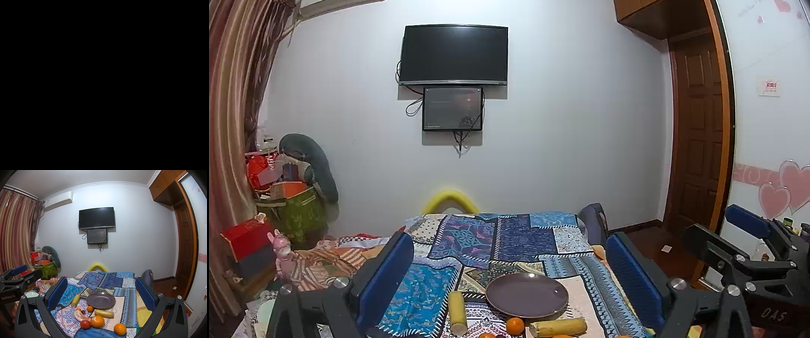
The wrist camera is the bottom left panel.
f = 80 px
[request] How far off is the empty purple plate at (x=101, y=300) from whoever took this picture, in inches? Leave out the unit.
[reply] 18.9
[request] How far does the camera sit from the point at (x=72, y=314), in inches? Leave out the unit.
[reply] 13.4
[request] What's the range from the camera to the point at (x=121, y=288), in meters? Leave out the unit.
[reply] 0.637
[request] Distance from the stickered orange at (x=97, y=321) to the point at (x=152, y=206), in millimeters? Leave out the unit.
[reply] 2172
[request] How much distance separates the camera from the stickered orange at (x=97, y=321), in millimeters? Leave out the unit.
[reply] 264
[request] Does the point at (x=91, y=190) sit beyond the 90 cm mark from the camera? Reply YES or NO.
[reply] YES
